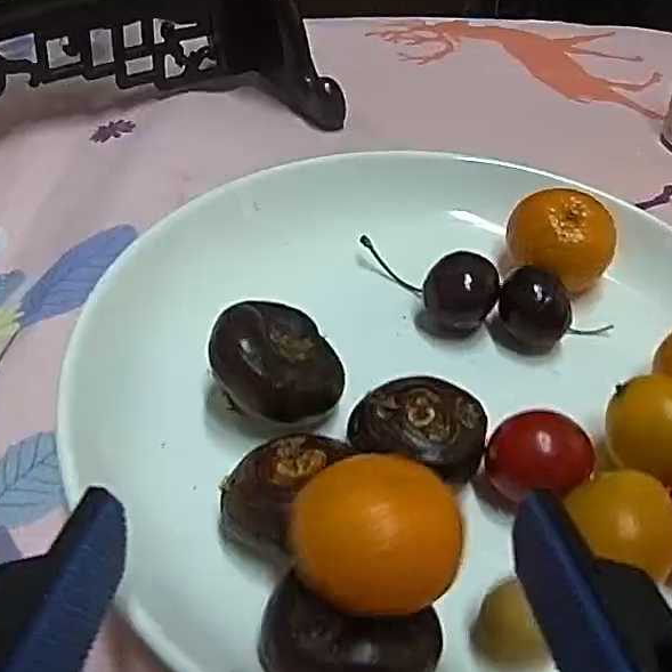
To put the white plate @ <142, 427> at the image centre by sliding the object itself, should it move right or left?
A. right
B. left

A.

The white plate @ <142, 427> would fall on which page of a book spread, left or right, if the image is printed as-is?
A. right
B. left

B.

